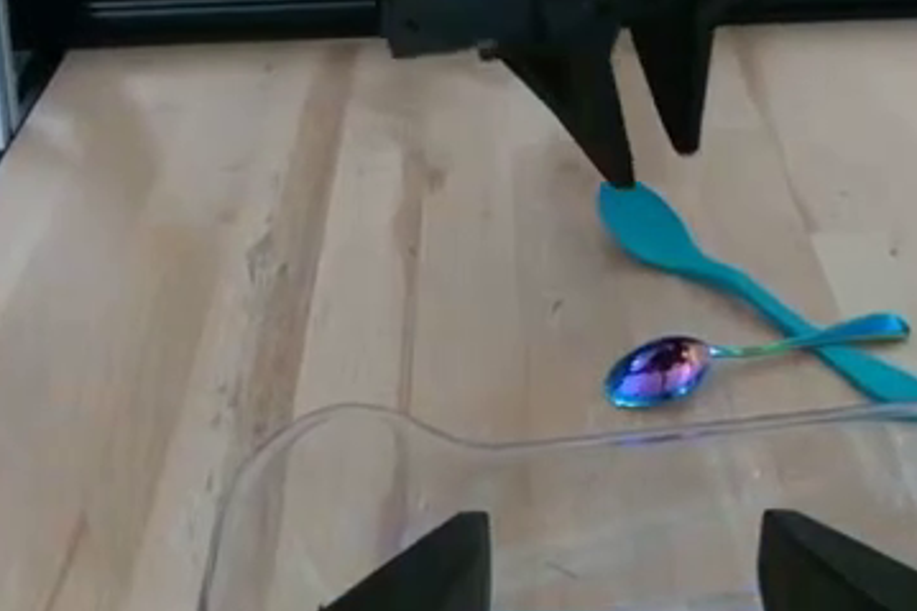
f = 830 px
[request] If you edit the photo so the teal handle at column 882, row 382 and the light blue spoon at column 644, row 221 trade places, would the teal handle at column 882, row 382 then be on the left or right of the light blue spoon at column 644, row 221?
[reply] left
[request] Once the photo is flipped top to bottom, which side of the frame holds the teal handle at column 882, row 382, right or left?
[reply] right
